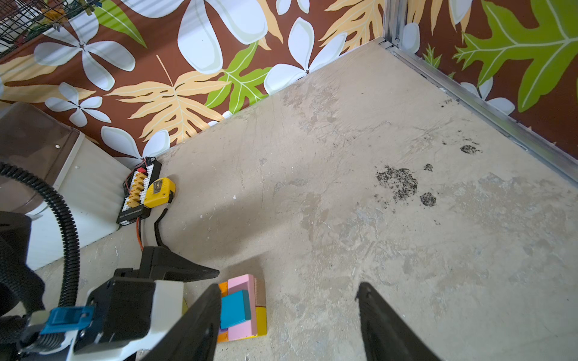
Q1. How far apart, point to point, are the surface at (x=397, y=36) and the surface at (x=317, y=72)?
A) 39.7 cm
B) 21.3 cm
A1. B

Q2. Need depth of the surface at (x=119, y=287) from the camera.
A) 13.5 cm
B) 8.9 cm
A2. A

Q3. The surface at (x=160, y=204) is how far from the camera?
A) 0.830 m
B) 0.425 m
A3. B

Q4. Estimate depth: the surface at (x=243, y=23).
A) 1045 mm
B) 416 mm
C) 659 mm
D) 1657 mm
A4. B

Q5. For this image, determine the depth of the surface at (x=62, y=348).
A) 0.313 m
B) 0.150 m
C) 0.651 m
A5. B

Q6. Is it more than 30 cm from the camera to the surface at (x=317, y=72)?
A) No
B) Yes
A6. B

